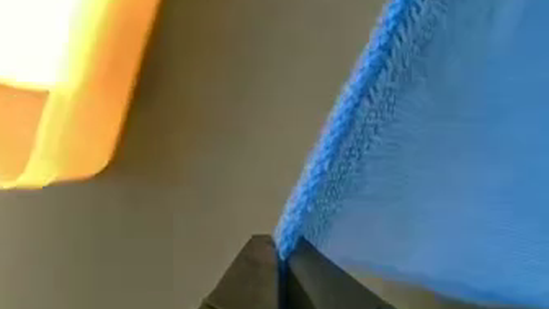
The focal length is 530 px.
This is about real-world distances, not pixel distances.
**Question:** distance the spot at [254, 111] and the spot at [201, 255]
**Answer:** 7.9 centimetres

**Question:** Is the spot at [322, 18] farther from the camera than the spot at [44, 200], or is it the other way around?
**Answer:** the spot at [44, 200]

**Question:** Could you work out the distance between the spot at [151, 13] and the spot at [157, 51]?
**Answer:** 2.1 centimetres

**Question:** I need the actual distance from the spot at [306, 108] to the spot at [322, 18], not the on-screen one.
**Answer:** 4.4 centimetres

**Question:** How far off is the spot at [201, 255] from whoever took this picture?
**Answer:** 27.3 centimetres

